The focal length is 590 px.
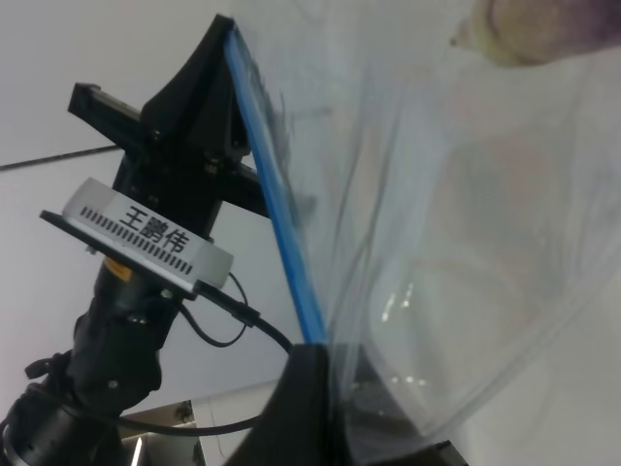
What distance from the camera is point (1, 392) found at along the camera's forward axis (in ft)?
2.881

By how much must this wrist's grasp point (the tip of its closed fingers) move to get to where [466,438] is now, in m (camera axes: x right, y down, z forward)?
(0.127, 0.142, 0.382)

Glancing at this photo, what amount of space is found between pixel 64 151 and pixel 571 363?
676 mm

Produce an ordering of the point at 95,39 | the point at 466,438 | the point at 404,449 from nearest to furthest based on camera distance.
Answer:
the point at 404,449 < the point at 466,438 < the point at 95,39

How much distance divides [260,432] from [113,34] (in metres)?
0.748

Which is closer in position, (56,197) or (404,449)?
(404,449)

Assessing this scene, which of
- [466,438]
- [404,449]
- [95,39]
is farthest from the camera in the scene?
[95,39]

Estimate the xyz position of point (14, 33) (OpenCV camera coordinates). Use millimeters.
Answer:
(-360, -243, 721)

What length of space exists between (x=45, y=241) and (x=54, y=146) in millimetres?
133

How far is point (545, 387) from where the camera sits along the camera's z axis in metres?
0.347

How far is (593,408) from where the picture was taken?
304mm

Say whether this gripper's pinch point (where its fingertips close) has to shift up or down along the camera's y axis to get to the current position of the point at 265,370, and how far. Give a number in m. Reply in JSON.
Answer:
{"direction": "down", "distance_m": 0.175}

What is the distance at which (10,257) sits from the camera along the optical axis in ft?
2.672

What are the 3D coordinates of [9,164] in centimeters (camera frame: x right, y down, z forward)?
(-39.1, -9.0, 77.0)

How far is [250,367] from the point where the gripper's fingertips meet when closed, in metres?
0.790

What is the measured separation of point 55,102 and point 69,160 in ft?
0.244

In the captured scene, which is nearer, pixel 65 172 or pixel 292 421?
pixel 292 421

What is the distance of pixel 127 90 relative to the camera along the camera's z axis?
759mm

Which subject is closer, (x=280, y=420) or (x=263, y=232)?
(x=280, y=420)

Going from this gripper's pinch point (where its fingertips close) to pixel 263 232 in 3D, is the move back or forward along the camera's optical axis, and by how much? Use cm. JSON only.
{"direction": "forward", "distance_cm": 69.2}

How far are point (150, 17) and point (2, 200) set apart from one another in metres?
0.312

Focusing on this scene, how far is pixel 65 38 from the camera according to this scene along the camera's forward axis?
2.400 ft

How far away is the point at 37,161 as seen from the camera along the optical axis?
778 mm

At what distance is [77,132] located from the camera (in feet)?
2.525

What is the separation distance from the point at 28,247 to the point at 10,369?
18.9 cm

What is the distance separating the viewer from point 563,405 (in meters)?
0.333

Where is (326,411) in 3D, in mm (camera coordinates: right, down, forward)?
(2, 28, 95)
